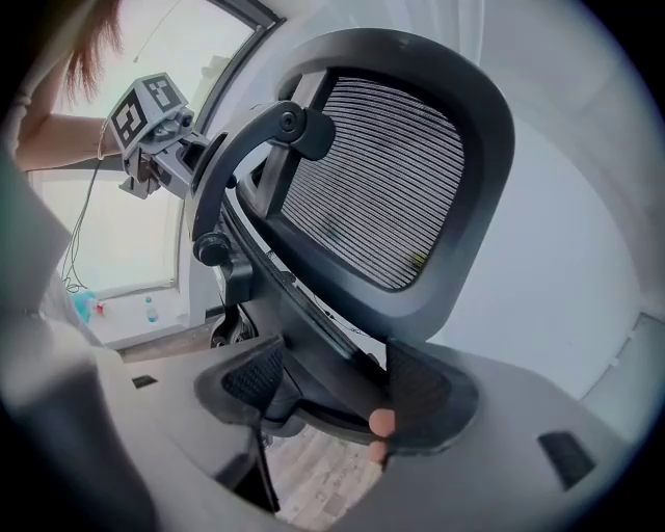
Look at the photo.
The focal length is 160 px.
Q1. If I'm looking through this camera, how far away is pixel [197, 330]?
(A) 77.3 centimeters (B) 46.6 centimeters (C) 212.6 centimeters (D) 128.2 centimeters
A1. A

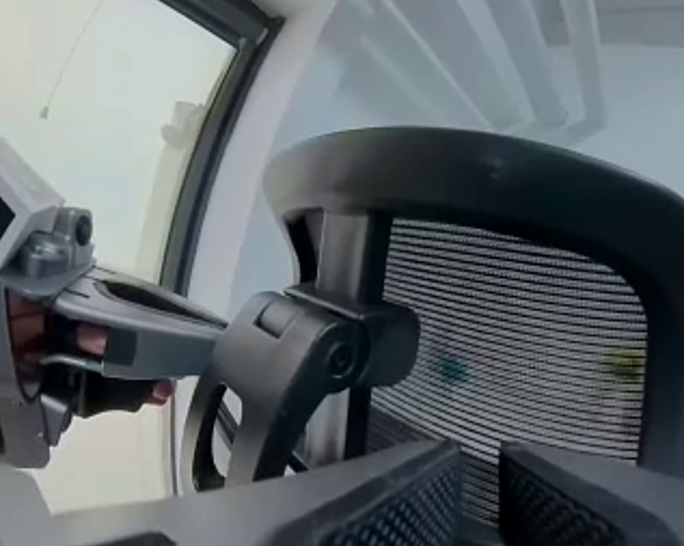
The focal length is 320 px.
Q2. If I'm looking through this camera, how far away is pixel [411, 171]?
(A) 46.9 centimeters (B) 10.3 centimeters (C) 22.0 centimeters
A2. B

